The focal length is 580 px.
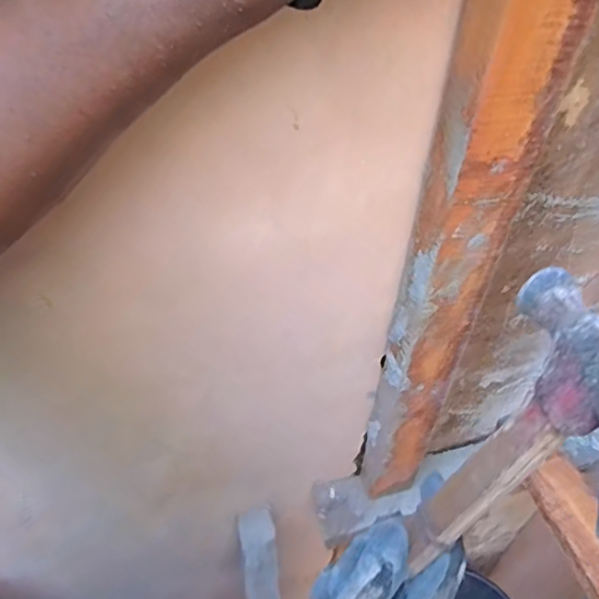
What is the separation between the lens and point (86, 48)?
8.59 inches

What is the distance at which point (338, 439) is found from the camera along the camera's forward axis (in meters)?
0.60

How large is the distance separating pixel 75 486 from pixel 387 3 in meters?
0.45

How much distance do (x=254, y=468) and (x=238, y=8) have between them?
46.8cm

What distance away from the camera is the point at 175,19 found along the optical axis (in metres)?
0.21

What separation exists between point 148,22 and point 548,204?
1.133 feet

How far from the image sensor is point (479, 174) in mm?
336

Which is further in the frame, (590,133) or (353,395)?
(353,395)

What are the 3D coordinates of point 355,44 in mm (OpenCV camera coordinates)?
(30, -130, 312)

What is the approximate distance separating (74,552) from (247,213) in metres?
0.44

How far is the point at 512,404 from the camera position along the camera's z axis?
669 millimetres

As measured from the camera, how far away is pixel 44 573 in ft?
2.02

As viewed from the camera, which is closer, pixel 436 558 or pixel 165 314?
pixel 436 558

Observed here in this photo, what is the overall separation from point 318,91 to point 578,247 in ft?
0.99

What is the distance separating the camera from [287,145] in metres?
0.34

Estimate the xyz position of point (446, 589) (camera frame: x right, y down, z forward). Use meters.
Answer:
(0.086, 0.170, 0.321)

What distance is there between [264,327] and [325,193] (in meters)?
0.12

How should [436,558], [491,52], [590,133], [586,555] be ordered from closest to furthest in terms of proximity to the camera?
[491,52], [436,558], [590,133], [586,555]

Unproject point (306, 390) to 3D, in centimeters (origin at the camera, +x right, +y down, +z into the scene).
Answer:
(0.7, 8.3, 52.2)

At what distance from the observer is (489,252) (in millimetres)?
389

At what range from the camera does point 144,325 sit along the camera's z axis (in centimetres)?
39.1

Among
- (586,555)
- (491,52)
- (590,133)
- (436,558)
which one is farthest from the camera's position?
(586,555)

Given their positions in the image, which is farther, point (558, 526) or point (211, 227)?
point (558, 526)
